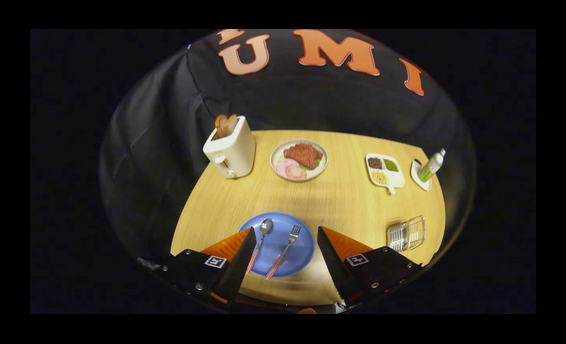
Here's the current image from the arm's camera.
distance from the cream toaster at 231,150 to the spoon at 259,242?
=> Straight line: 30.2 cm.
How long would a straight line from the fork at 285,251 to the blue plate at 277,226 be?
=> Straight line: 7.9 cm.
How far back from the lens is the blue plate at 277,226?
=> Somewhere near 31.6 cm.
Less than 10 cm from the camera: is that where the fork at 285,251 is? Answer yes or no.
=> no
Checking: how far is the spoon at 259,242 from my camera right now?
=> About 29.1 cm.
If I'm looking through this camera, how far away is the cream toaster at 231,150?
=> The camera is 34.0 cm from the cream toaster at 231,150.
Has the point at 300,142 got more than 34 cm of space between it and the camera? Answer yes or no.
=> yes
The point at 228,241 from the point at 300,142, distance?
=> Just about 48.4 cm.
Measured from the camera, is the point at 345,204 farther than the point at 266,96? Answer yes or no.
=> no
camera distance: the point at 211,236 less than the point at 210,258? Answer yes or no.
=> no
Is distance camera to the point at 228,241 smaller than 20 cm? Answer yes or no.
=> yes
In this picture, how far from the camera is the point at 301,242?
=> Somewhere near 28.0 cm.
